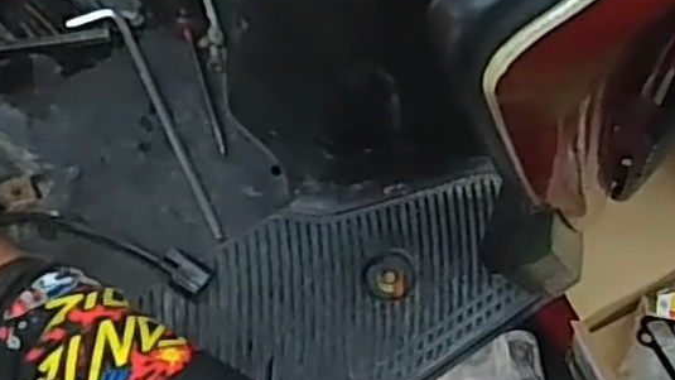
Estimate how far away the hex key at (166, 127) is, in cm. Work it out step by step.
Opposite edges: (72, 18), (226, 237)
True size ≈ 15.4 cm
Apparent size = sqrt((226 - 72)^2 + (237 - 18)^2) = 268 px
Focal length ≈ 890 px
Distance = focal length * true size / apparent size = 890 * 15.4 / 268 = 51.1 cm
